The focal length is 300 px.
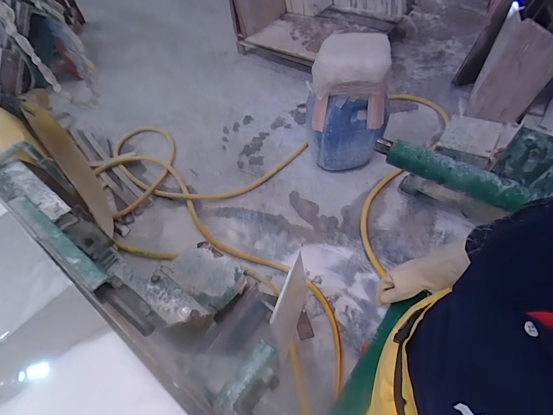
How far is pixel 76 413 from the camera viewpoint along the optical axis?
1.515 feet

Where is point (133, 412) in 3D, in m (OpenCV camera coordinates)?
(-0.216, 0.309, 0.456)

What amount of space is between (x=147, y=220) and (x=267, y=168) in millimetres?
724

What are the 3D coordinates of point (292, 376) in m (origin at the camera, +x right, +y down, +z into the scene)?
(0.054, 0.578, 1.033)

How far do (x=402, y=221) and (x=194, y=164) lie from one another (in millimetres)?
1229

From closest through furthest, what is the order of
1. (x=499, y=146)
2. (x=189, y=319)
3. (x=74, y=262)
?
1. (x=74, y=262)
2. (x=189, y=319)
3. (x=499, y=146)

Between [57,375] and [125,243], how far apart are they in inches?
40.49

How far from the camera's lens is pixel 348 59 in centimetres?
130.9

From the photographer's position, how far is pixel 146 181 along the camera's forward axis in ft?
5.868

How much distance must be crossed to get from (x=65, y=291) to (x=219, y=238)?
2.982 feet

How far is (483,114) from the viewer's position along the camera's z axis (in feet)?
5.059

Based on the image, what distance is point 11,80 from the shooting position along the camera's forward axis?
876 millimetres

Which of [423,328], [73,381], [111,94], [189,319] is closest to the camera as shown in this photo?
[423,328]

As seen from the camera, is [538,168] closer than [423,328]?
No

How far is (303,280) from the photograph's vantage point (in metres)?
1.348

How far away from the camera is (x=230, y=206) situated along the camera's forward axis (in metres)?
1.647

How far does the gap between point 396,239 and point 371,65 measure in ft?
2.661

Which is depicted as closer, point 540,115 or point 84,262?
point 84,262

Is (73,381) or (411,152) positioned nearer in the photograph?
(73,381)

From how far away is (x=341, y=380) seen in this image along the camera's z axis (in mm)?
1070

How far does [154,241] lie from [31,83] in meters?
0.794

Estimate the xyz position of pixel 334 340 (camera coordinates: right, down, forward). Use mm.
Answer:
(225, 516, 1169)

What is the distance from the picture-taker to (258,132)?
1.966 m
